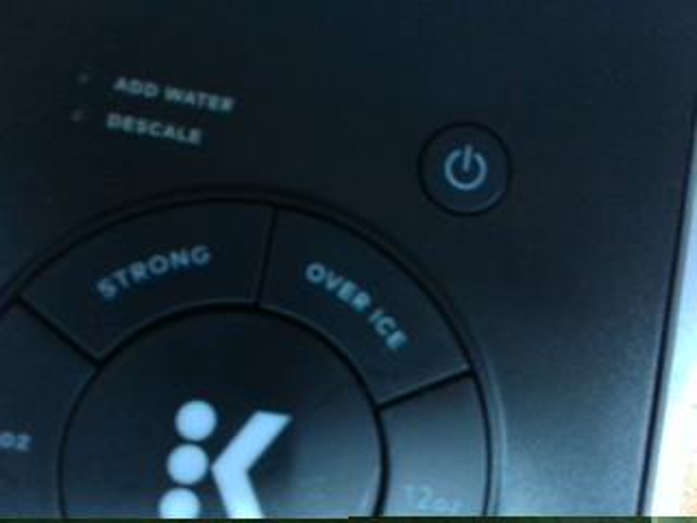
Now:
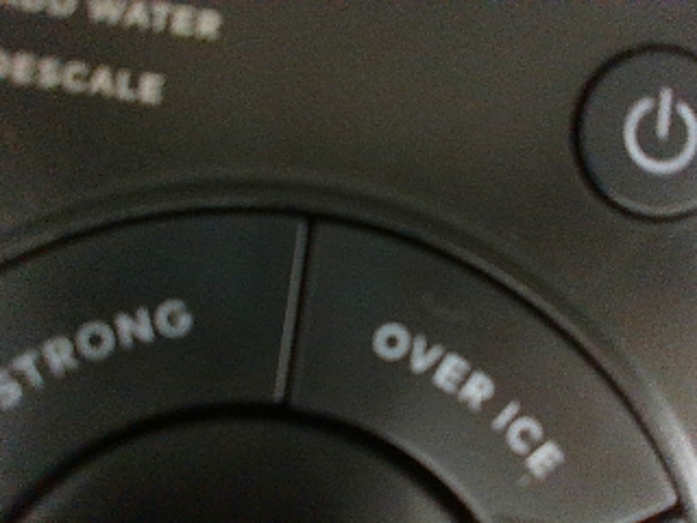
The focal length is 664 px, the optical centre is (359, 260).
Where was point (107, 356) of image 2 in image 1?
[164, 273]
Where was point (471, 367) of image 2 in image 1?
[358, 288]
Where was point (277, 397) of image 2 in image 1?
[253, 301]
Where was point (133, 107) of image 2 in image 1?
[185, 146]
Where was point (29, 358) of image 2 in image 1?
[121, 272]
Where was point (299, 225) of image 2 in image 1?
[269, 210]
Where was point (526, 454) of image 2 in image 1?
[385, 336]
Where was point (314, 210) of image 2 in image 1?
[277, 202]
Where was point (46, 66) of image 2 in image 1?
[140, 123]
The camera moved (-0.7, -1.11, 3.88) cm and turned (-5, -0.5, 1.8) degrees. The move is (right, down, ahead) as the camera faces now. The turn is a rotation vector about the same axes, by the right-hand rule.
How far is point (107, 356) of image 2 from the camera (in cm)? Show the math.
In image 1: (164, 273)
Lens distortion: small
With the camera's turn undone = (164, 273) rotated by (5, 0.5, -1.8) degrees = (170, 221)
Disparity in y = 221 − 356 = -135 px
Pixels from centre = 221 − 260 = -39 px
Depth = (focal length × move down − pixels from centre × move ahead) ÷ disparity = (664 × (-1.11) − (-39) × 3.88) ÷ (-135) = (-737.04 − (-151.32)) ÷ (-135) = -585.72 ÷ (-135) = 4.3 cm
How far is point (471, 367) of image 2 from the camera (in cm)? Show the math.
In image 1: (358, 288)
Lens distortion: small
With the camera's turn undone = (358, 288) rotated by (5, 0.5, -1.8) degrees = (364, 230)
Disparity in y = 230 − 367 = -137 px
Pixels from centre = 230 − 260 = -30 px
Depth = (focal length × move down − pixels from centre × move ahead) ÷ disparity = (664 × (-1.11) − (-30) × 3.88) ÷ (-137) = (-737.04 − (-116.4)) ÷ (-137) = -620.64 ÷ (-137) = 4.5 cm
